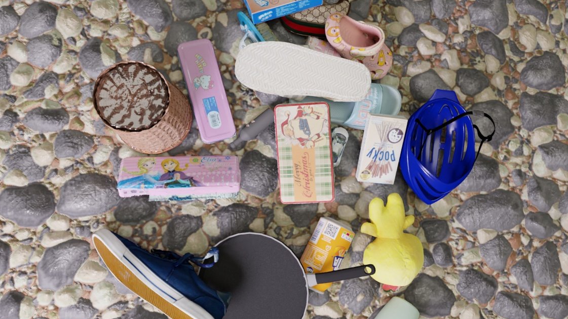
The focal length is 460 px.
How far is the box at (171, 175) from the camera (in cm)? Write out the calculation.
Edge pixels: (117, 179), (240, 177)
True size ≈ 24.6 cm
Size in the image = √((240 - 117)² + (179 - 177)²) = 123 px
Depth = focal length × true size / size in the image = 460 × 24.6 / 123 = 92.0 cm
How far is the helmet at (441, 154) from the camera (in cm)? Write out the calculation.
Edge pixels: (481, 110), (421, 200)
True size ≈ 21.7 cm
Size in the image = √((481 - 421)² + (200 - 110)²) = 108 px
Depth = focal length × true size / size in the image = 460 × 21.7 / 108 = 92.4 cm
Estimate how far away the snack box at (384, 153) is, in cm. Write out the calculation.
Edge pixels: (387, 115), (374, 183)
True size ≈ 14.7 cm
Size in the image = √((387 - 374)² + (183 - 115)²) = 69 px
Depth = focal length × true size / size in the image = 460 × 14.7 / 69 = 98.0 cm
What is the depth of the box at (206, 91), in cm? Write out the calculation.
Edge pixels: (193, 40), (220, 141)
True size ≈ 21.5 cm
Size in the image = √((220 - 193)² + (141 - 40)²) = 105 px
Depth = focal length × true size / size in the image = 460 × 21.5 / 105 = 94.2 cm
